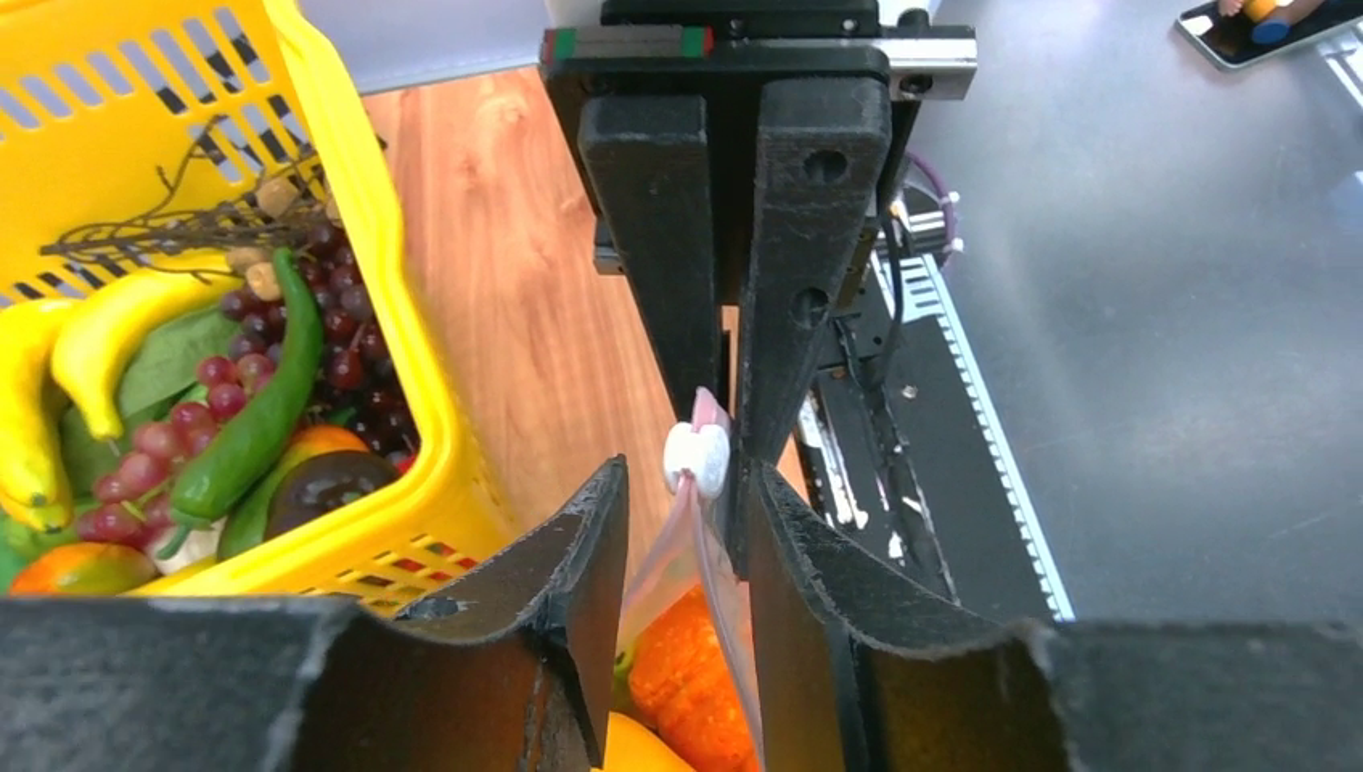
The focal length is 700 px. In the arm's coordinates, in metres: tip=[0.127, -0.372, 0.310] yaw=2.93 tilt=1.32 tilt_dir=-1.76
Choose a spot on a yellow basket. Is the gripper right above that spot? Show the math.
Yellow basket: pixel (121, 71)
Spot straight below the gripper: (687, 474)
Error right in the image: about -0.296 m
Error up in the image: about 0.241 m
Image right, in the arm's axes = (cos(yaw), sin(yaw)) = (cos(2.93), sin(2.93)) = (-0.978, 0.210)
Image up, in the arm's axes = (-sin(yaw), cos(yaw)) = (-0.210, -0.978)
Move = error right * image right + error up * image up = -0.296 * (-0.978, 0.210) + 0.241 * (-0.210, -0.978) = (0.239, -0.298) m
Goal = tip + move = (0.127, -0.372) + (0.239, -0.298) = (0.366, -0.670) m
Distance to move = sqrt(0.239^2 + (-0.298)^2) = 0.382 m
Lined up (within 0.02 m)? 0.382 >= 0.02, so no
